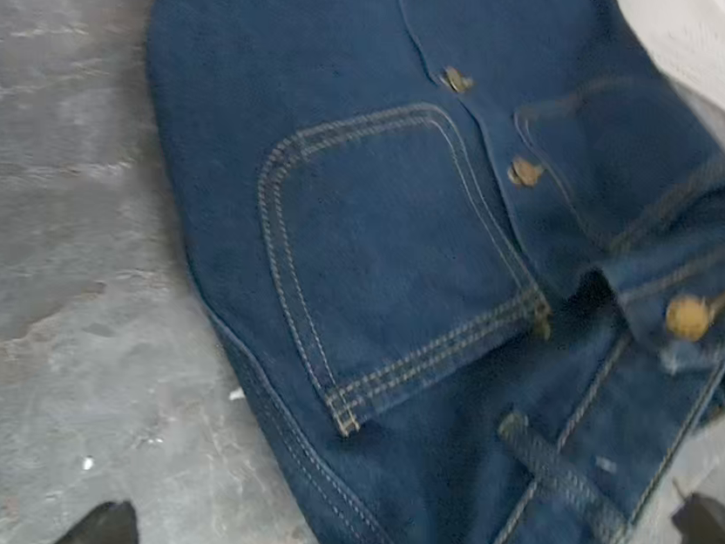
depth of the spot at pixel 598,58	42.1 cm
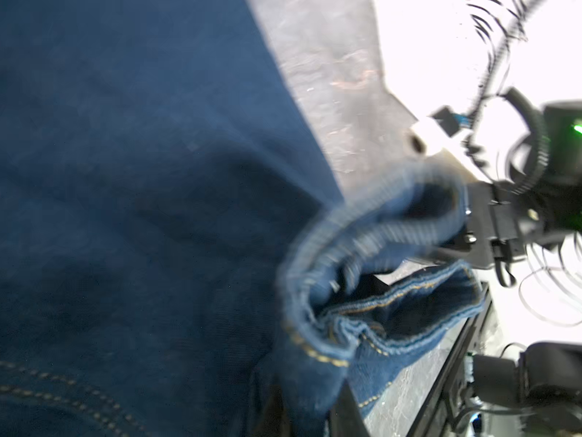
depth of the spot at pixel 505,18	47.4 cm
